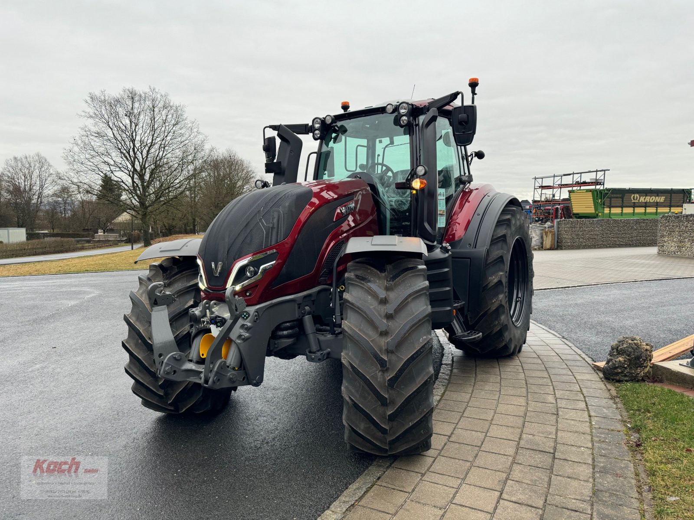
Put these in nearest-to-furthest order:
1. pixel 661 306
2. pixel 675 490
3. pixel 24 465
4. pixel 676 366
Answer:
pixel 675 490
pixel 24 465
pixel 676 366
pixel 661 306

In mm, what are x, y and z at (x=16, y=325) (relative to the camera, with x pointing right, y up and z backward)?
(-5396, -1072, -7266)

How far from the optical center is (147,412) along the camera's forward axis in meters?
3.67

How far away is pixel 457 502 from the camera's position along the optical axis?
7.61 feet

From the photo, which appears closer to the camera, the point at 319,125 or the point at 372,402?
the point at 372,402

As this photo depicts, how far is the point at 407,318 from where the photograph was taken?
2.57 m

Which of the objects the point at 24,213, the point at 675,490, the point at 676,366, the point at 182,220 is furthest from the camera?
the point at 24,213

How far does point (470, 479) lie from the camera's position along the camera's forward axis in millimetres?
2520

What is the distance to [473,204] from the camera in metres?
4.33

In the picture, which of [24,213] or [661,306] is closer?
[661,306]

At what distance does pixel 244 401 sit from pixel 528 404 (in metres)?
2.34

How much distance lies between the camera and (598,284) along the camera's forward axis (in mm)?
10094

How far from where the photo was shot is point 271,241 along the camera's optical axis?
9.13 ft

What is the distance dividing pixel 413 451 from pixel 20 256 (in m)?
33.7

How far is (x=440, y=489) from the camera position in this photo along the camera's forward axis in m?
2.43

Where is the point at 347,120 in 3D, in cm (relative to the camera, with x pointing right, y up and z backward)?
(1, 127, -404)

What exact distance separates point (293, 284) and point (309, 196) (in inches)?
24.2

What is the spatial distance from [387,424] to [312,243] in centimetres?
122

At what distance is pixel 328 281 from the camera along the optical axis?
122 inches

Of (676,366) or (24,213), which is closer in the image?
(676,366)

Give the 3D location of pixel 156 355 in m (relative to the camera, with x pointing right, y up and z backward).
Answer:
(-1.14, -0.57, -2.66)

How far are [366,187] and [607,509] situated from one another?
2479 millimetres

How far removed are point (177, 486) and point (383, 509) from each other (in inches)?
47.2
